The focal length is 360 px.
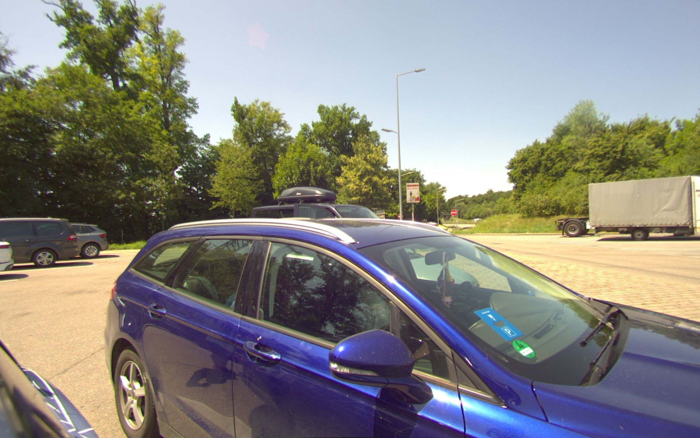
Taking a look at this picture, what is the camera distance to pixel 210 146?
1893 inches

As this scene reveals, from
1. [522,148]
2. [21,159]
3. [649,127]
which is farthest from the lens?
[522,148]

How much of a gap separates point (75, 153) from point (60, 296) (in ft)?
65.1

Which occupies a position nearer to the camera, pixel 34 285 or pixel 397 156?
pixel 34 285

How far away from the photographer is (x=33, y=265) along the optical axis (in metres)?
12.4

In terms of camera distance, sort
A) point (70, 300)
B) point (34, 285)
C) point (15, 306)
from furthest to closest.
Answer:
point (34, 285) > point (70, 300) > point (15, 306)

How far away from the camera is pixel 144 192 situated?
28.9 meters

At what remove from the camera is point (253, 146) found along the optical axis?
1817 inches

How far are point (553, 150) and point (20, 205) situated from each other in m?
52.7

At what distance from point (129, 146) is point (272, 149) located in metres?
24.3

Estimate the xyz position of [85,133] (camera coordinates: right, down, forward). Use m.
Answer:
(-18.87, -6.01, 26.55)

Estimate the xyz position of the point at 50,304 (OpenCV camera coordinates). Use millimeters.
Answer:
(-5481, 1566, 6782)

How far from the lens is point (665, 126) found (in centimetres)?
3955

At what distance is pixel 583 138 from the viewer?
4361 cm

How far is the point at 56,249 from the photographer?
12.9 m

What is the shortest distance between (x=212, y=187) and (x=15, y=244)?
26.2m

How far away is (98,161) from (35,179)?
3.78m

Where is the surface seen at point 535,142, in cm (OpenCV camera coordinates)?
(2515, -966, 4783)

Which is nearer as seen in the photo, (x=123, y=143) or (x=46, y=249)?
(x=46, y=249)

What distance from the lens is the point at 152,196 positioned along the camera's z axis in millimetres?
29378

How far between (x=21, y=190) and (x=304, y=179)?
66.1ft

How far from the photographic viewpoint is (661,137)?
39.2 meters

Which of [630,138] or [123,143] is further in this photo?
[630,138]
